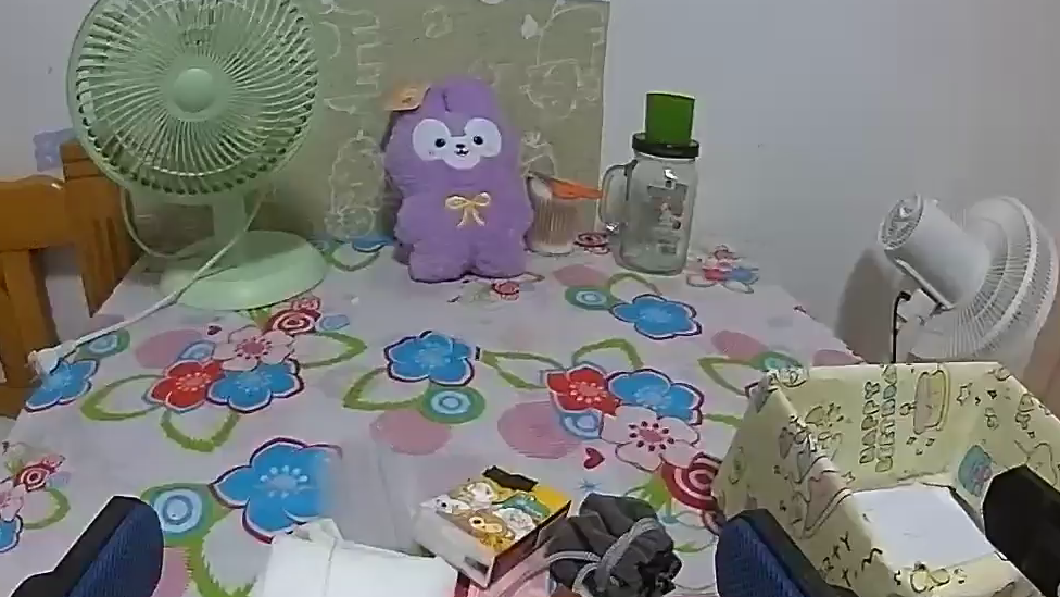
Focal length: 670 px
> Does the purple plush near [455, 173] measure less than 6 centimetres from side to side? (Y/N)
N
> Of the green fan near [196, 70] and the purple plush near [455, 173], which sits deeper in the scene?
the purple plush
